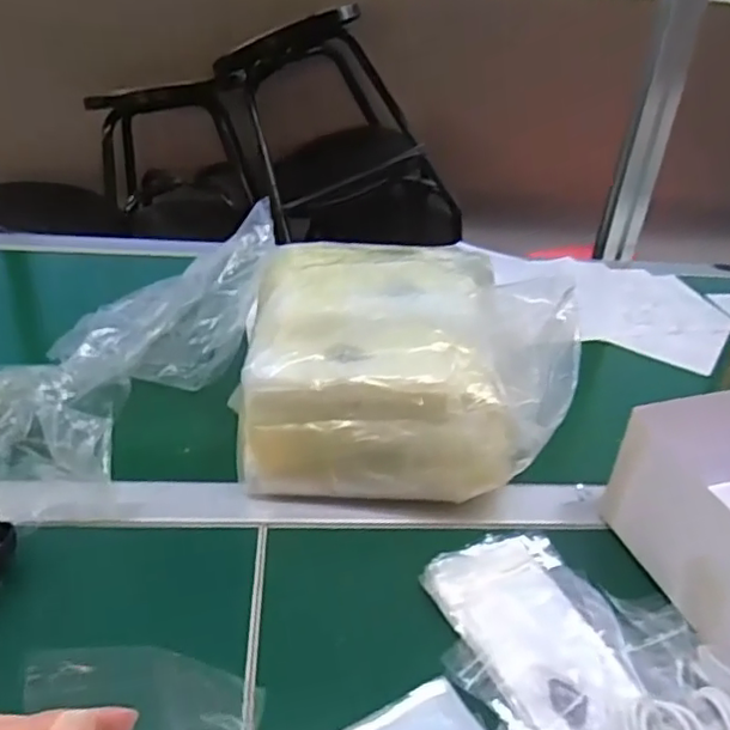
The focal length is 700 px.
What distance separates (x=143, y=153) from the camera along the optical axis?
1863 millimetres

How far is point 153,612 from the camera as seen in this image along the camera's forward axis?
1.757ft

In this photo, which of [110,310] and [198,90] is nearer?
[110,310]

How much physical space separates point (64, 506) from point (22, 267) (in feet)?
5.634

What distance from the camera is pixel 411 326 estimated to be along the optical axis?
19.19 inches

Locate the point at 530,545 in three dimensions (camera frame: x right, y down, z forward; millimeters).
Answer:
(113, 123, 476)

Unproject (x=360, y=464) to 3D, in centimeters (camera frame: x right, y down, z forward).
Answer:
(-0.3, 6.9, 48.6)

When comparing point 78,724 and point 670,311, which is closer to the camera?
point 78,724

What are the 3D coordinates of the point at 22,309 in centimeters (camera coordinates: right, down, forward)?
(-98.2, -15.9, 200.0)

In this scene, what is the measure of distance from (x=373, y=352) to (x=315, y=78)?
1.226 m

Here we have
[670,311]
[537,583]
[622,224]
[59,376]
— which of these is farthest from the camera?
[622,224]

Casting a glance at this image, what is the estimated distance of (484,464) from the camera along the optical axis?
18.69 inches

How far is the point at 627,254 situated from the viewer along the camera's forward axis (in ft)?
3.021

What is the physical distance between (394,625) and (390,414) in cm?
19.4

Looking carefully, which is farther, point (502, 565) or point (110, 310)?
point (110, 310)

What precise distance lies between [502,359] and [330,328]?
0.403 ft

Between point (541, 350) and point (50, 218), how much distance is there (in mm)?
1320

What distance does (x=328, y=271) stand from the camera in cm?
55.9

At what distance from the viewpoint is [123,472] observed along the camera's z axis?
1.952ft

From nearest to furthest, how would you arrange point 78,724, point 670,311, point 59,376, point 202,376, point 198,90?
point 78,724 < point 59,376 < point 202,376 < point 670,311 < point 198,90

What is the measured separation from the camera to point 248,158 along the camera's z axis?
1.499 m

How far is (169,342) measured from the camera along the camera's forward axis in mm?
632

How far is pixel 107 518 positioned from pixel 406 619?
0.790ft
